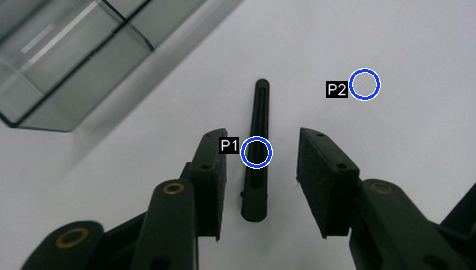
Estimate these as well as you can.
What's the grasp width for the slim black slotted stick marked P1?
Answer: ~11 mm.
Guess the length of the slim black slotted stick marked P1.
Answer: ~79 mm.
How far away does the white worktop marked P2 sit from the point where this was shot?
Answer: ~147 mm.
